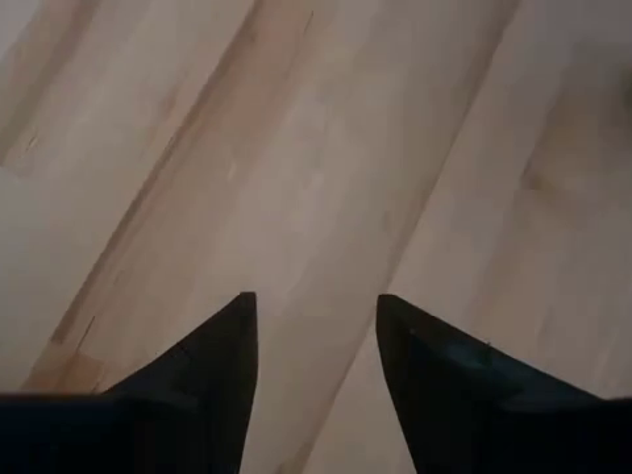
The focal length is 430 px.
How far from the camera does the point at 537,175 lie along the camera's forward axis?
0.933 feet

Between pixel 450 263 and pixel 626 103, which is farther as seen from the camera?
pixel 626 103

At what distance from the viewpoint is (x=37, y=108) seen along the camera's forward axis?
0.211 meters

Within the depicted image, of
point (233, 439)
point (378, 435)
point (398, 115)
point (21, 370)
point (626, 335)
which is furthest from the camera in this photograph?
point (626, 335)

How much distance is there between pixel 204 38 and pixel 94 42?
59 mm

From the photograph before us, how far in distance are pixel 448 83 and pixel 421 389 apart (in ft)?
0.784

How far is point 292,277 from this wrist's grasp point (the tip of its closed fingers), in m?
0.127

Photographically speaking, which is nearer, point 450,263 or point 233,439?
point 233,439

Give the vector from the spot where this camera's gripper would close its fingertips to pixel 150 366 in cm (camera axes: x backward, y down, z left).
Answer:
(4.6, 0.0, 2.7)

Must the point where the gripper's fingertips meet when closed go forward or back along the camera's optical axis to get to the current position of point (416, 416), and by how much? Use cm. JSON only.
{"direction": "back", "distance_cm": 2.6}

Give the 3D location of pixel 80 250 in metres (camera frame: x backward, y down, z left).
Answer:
(-0.209, 0.007, 0.120)

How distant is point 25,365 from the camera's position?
197 mm

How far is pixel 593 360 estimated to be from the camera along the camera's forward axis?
282 millimetres

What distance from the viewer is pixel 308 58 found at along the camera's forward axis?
252 millimetres

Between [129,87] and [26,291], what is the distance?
11.9 cm

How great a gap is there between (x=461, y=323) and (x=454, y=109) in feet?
0.432

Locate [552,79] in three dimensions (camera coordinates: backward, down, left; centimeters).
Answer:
(-29.5, -10.5, -15.7)

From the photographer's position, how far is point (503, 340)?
0.267 m

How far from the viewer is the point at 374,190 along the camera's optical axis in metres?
0.254

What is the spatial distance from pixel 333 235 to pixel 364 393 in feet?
0.296

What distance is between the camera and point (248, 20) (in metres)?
0.245

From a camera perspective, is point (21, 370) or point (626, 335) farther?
point (626, 335)

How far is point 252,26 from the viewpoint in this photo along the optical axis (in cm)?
24.5

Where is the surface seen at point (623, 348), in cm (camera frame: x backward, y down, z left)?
(-28.9, 7.2, -19.9)

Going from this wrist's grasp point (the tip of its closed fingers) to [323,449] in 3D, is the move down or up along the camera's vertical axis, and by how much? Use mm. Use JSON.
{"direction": "down", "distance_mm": 96}

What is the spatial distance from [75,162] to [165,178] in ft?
0.151

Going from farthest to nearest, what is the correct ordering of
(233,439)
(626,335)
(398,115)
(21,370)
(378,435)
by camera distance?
1. (626,335)
2. (398,115)
3. (378,435)
4. (21,370)
5. (233,439)
